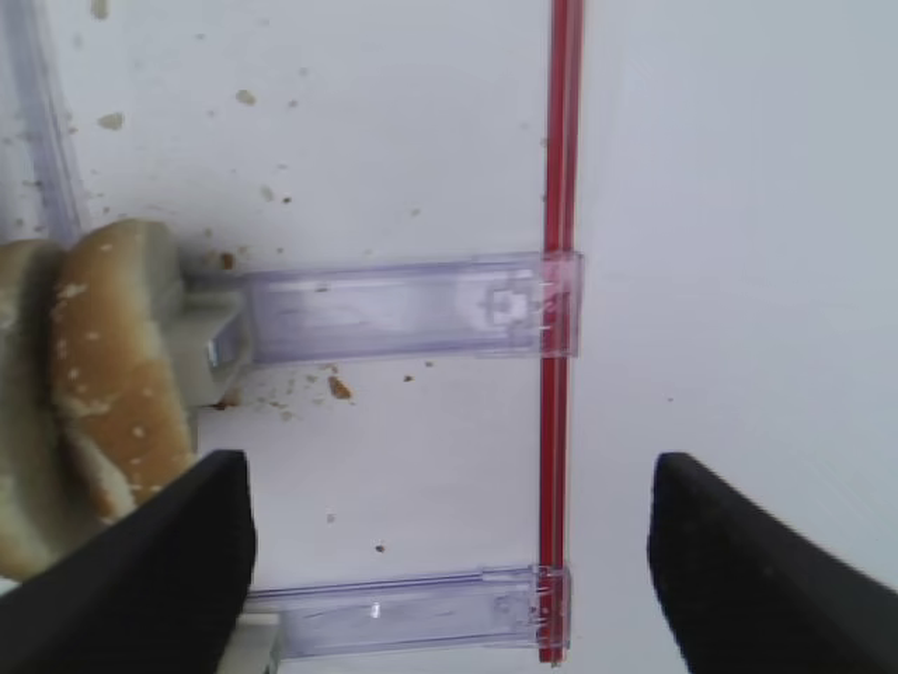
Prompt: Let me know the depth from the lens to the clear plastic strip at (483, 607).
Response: Approximately 29.1 centimeters.

